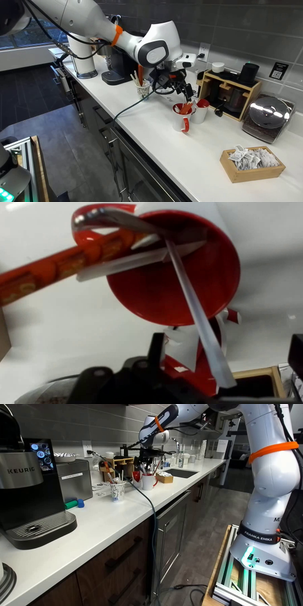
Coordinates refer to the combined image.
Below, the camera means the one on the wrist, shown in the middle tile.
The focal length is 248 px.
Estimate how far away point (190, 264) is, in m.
0.23
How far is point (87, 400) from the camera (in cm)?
9.2
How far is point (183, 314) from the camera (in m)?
0.20
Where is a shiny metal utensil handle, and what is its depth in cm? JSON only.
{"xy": [113, 218], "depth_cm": 11.2}
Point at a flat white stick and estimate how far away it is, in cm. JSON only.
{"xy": [120, 265], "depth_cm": 15.3}
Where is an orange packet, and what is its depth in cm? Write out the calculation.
Location: (38, 274)
Endpoints: (43, 258), (54, 282)
Size in pixels = √((54 - 43)² + (282 - 258)²) = 26 px
Real size ≈ 1.1 cm
Depth = focal length × real size / size in pixels = 248 × 1.1 / 26 = 10.5 cm
